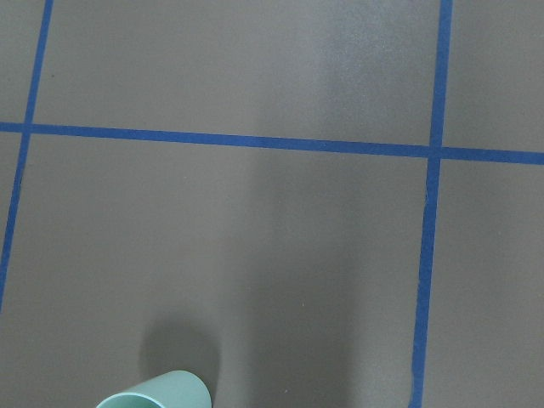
1. With the point at column 484, row 246 as zero, what's the depth of the point at column 78, row 381, in centimetres? Tell me briefly.
Roughly 5.3 centimeters.
